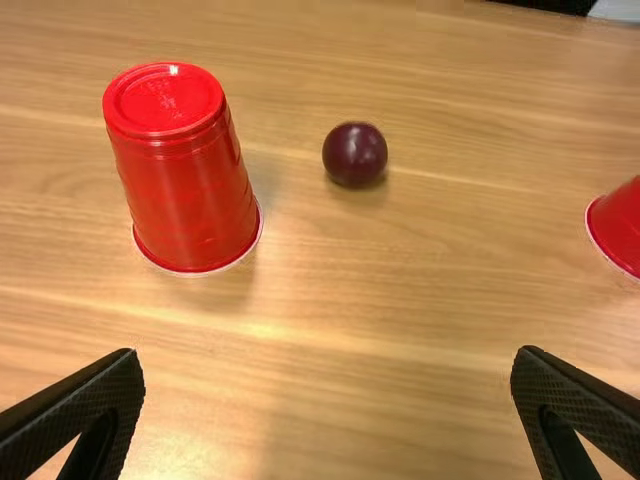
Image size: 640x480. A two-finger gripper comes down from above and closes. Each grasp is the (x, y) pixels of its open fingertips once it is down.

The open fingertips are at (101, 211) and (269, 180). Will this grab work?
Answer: No

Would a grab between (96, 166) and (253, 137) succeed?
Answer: Yes

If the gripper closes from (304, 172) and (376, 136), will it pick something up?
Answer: Yes

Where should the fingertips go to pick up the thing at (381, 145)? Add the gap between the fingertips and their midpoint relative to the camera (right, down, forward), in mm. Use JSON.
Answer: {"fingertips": [[303, 152], [400, 168]], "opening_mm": 83, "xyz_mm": [24, -66, 330]}

